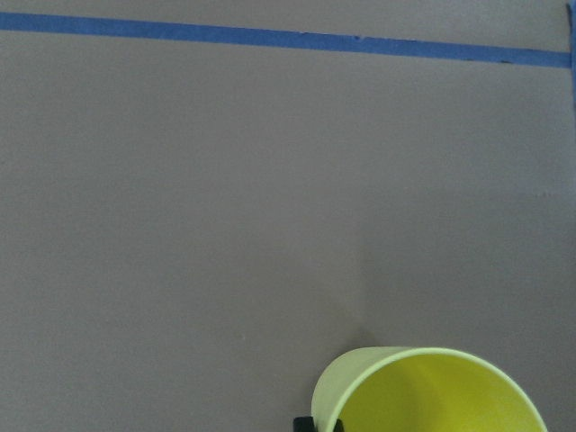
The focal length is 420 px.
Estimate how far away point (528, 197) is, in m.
0.23
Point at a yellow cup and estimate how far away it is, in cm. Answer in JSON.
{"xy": [397, 389], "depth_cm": 21.2}
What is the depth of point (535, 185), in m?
0.23
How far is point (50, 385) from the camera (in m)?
0.20
